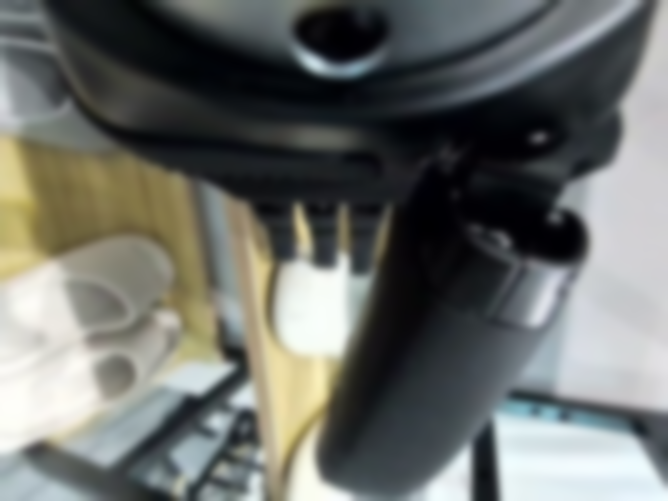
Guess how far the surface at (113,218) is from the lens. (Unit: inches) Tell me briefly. Maybe 17.1 in.
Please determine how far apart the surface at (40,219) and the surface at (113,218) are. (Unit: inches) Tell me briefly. They're about 3.3 in apart.
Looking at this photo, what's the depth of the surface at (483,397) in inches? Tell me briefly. About 2.4 in from the camera.
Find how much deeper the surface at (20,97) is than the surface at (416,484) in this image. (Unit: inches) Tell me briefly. My estimate is 8.9 in.
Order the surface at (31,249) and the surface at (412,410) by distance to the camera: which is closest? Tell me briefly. Looks like the surface at (412,410).
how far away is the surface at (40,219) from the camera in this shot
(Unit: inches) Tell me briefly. 14.0 in, roughly.
